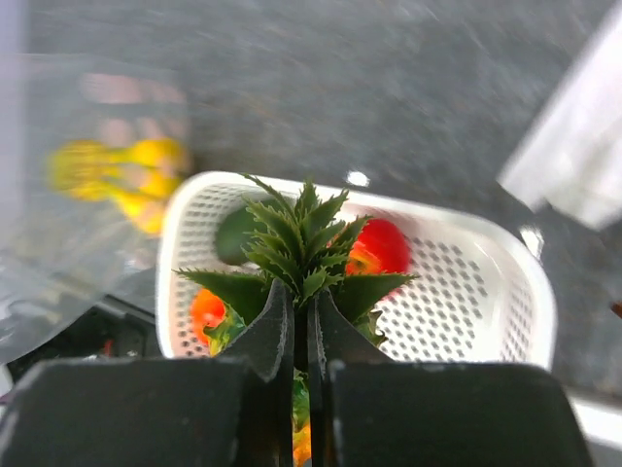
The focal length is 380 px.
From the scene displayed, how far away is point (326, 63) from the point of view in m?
0.40

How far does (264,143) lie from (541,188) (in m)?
0.28

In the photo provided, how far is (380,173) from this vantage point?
1.260 feet

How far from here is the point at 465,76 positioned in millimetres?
342

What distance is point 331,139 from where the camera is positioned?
15.88 inches

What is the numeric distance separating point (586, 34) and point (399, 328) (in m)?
0.30

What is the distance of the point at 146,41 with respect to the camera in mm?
504

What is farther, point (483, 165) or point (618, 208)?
point (483, 165)

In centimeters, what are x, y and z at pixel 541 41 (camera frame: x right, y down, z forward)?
(19.4, -16.1, 31.4)

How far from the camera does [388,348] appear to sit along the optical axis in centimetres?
39.4

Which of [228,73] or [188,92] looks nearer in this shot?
[228,73]

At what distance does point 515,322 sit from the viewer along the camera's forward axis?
1.023 feet

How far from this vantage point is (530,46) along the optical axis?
31.7cm

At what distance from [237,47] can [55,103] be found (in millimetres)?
360

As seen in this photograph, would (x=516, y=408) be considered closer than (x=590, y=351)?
Yes

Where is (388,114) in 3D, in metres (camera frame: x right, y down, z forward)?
(0.078, -0.119, 0.375)

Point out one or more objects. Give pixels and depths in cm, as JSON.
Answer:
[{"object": "red apple", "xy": [381, 245], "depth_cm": 31.9}, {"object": "white basket", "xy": [466, 282], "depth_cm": 35.4}, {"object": "grey bench", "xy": [340, 97], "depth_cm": 39.5}, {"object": "pineapple", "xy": [303, 233], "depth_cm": 14.0}, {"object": "avocado", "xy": [231, 233], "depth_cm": 40.3}]

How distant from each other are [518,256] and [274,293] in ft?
0.68
